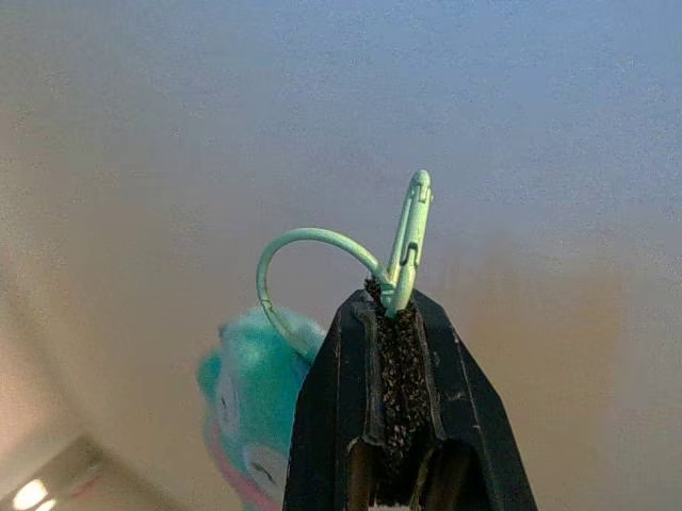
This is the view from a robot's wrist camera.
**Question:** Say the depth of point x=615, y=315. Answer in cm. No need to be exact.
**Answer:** 19

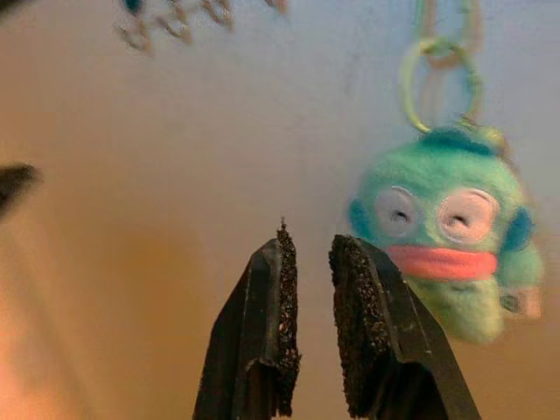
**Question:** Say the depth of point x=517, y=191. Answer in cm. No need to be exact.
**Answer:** 13

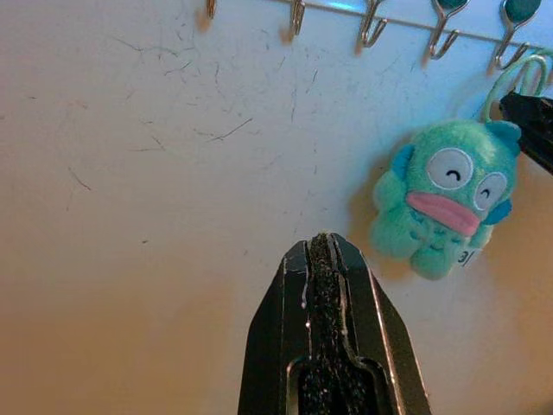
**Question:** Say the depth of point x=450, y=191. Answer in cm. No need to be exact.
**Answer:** 18

